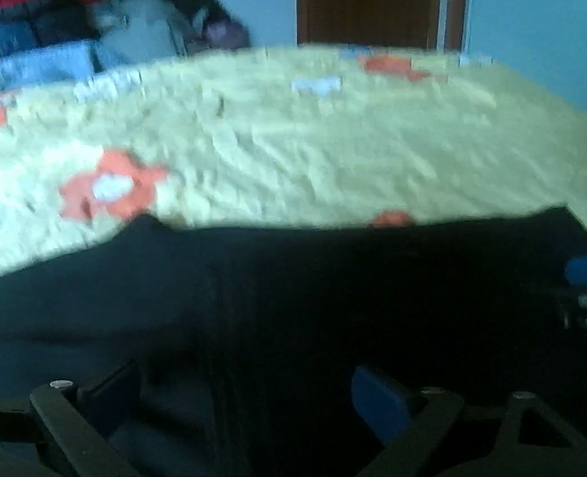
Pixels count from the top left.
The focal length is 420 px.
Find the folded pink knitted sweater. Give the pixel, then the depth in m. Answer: not in the image
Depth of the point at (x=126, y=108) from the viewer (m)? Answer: 0.445
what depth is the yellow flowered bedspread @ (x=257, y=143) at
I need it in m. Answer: 0.358
